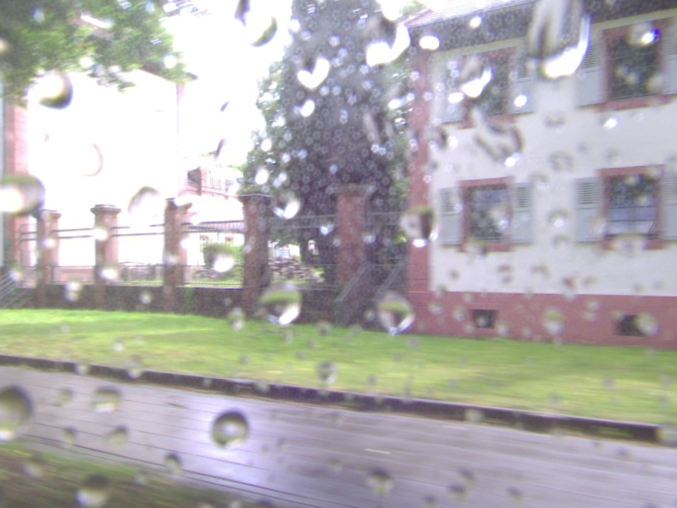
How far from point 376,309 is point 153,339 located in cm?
560

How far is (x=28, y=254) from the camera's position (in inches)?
989

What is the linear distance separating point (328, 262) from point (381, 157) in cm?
340

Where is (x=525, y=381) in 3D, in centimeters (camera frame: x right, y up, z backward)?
(220, -144, -727)

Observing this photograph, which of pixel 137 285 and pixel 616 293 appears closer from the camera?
pixel 616 293

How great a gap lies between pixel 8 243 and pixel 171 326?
582 inches

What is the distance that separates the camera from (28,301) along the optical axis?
23.8 metres

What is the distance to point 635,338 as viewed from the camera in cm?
1323

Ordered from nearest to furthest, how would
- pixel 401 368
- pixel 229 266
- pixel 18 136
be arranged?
pixel 401 368
pixel 229 266
pixel 18 136

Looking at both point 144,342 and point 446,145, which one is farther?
point 446,145

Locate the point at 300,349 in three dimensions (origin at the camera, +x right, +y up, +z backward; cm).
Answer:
(-63, -153, -1028)

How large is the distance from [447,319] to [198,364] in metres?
8.19

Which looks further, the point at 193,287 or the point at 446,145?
the point at 193,287

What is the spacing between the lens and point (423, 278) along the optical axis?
15.8 meters

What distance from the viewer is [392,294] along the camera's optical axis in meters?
16.0

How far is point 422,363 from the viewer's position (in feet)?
28.0

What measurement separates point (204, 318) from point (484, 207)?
8903mm

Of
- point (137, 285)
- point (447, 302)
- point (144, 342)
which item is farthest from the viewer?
point (137, 285)

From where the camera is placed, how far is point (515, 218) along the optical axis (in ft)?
48.1

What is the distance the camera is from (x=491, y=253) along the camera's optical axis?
49.2ft

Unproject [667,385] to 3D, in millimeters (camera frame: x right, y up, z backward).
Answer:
(3747, -1437, -7074)

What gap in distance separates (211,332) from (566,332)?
793cm

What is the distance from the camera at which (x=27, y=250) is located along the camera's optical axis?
25143 millimetres
